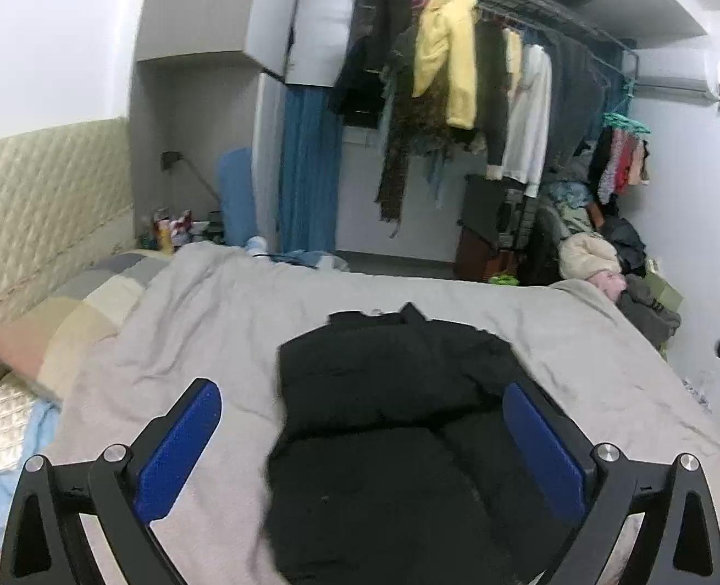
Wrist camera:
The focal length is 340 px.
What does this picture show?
It shows a bedroom seen from a gripper's camera, with a black garment laid out on the bed and clothes hanging in the background.
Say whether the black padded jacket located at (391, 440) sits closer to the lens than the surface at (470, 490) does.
no
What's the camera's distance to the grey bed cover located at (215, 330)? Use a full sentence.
The grey bed cover located at (215, 330) appears at a camera distance of 75.9 centimeters.
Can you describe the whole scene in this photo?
A dark garment lies spread out on a bed with a pale cover, between the two blue-padded fingers of a gripper. Behind the bed, clothes hang from a rail, and more clothes and fabric are heaped on the right. On the left are a quilted headboard, a checked pillow and a shelf nook holding small items.
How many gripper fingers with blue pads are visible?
There are two gripper fingers with blue pads.
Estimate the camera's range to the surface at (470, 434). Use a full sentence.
As far as I can tell, the surface at (470, 434) is 52.8 centimeters from the camera.
